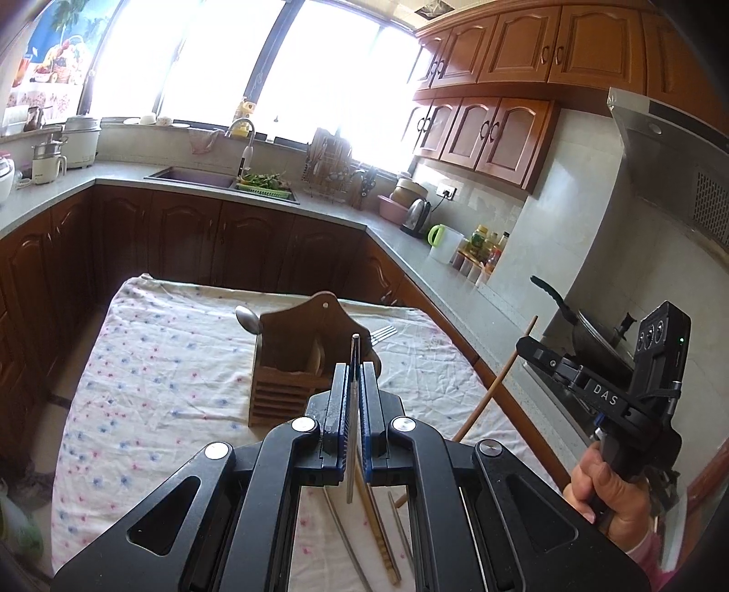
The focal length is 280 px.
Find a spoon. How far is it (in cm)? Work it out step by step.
Location: (247, 318)
Opposite edges: (237, 306), (260, 334)
Size in the image = √((260 − 237)² + (334 − 306)²) = 36 px
Real size ≈ 3.7 cm
Depth = focal length × real size ÷ size in the image = 280 × 3.7 ÷ 36 = 28.8 cm
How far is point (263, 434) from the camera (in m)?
0.33
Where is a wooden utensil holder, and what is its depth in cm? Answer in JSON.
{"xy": [299, 345], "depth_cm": 34.5}
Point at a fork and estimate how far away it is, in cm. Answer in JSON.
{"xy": [380, 336], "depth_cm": 63.6}
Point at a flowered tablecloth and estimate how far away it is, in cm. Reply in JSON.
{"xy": [159, 364], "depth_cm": 34.5}
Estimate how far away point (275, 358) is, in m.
0.34
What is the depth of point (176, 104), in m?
1.28
